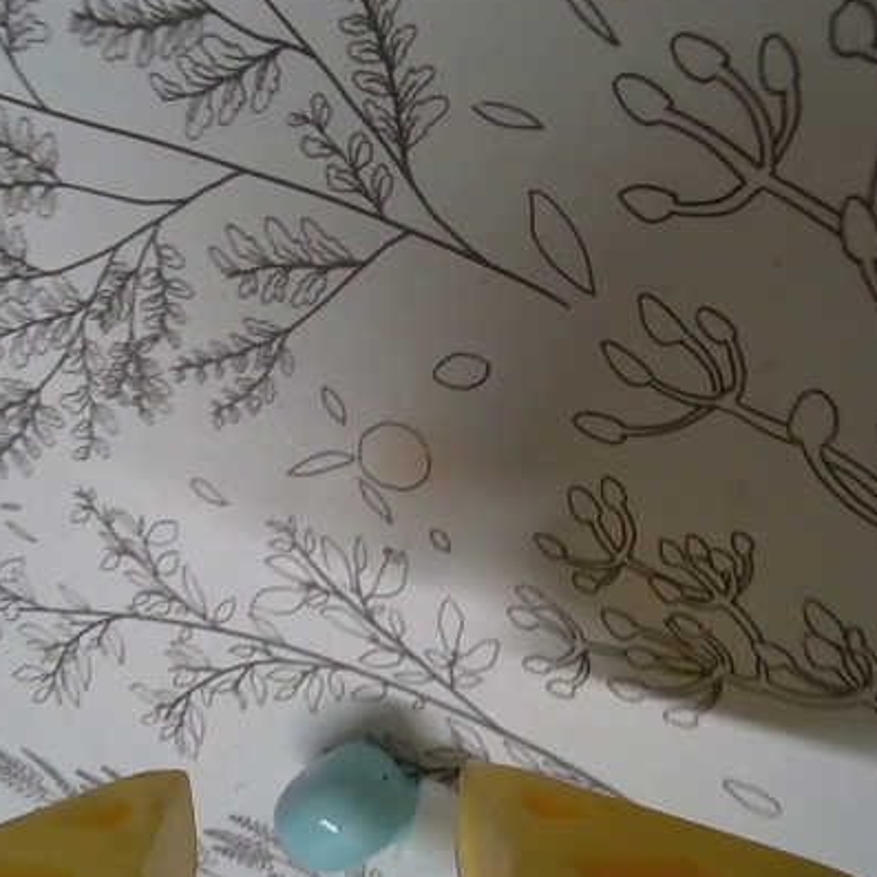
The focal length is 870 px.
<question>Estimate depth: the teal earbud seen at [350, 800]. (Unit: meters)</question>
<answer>The depth is 0.116 m.</answer>
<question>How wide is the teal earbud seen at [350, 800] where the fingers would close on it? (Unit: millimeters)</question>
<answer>19 mm</answer>
